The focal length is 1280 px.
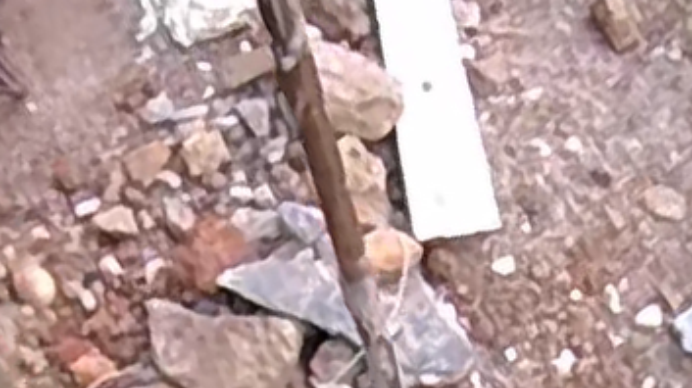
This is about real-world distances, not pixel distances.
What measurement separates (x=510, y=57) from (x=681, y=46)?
0.124 metres

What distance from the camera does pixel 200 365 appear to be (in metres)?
0.657

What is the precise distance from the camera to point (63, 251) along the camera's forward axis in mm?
718

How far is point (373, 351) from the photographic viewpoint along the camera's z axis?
361 millimetres

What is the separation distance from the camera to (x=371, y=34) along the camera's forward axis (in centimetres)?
76.3

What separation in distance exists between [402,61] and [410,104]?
0.107 ft

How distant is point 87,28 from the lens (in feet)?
2.607

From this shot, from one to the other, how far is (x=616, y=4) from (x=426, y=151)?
0.178 metres

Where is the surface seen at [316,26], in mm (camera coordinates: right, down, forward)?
(-17, -96, 749)

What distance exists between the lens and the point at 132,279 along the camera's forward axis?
2.311ft

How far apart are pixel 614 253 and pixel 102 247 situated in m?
0.287

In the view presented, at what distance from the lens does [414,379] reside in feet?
2.169

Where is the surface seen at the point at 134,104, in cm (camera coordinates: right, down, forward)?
(-12.4, -5.2, 75.9)

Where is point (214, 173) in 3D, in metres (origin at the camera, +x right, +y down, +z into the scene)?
(-0.073, -0.011, 0.718)

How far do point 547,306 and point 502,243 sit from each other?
43mm

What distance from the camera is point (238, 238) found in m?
0.680

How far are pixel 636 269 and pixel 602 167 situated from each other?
6.3cm

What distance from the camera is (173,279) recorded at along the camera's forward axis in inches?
27.53
